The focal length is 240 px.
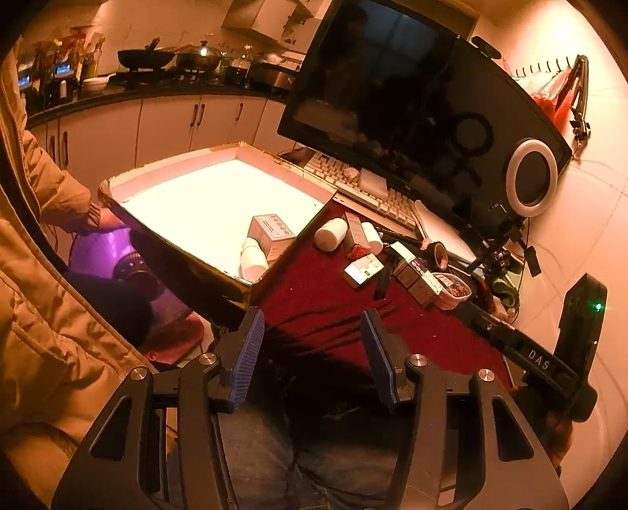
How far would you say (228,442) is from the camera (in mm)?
225

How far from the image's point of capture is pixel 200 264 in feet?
0.620

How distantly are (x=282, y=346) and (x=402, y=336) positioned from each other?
152mm

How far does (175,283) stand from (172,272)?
1.6cm

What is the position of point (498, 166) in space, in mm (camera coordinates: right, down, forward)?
(483, -233, 451)

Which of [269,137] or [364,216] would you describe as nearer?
[364,216]

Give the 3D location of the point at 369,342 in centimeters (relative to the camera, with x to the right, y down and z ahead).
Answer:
(2.6, 3.8, 10.0)

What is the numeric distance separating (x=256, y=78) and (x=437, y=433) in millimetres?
2021

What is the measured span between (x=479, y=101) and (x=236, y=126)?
1.474 meters

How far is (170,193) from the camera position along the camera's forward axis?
29.1cm

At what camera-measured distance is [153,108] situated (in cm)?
71.2

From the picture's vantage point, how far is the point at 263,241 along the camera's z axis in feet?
0.863

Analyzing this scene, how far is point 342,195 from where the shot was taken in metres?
0.498

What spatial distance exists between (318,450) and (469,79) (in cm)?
79.2

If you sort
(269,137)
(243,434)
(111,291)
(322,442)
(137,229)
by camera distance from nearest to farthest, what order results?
1. (137,229)
2. (243,434)
3. (322,442)
4. (111,291)
5. (269,137)

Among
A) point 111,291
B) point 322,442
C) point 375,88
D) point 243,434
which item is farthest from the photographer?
point 375,88

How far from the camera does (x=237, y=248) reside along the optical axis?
10.70 inches

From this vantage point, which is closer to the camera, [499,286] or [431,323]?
[431,323]

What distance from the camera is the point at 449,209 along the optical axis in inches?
22.16

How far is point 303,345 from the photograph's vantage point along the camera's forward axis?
216 mm

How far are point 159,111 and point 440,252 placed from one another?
3.782 feet

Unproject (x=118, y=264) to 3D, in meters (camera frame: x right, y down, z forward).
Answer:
(-0.496, 0.021, 0.476)

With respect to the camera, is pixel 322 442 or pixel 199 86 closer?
pixel 322 442
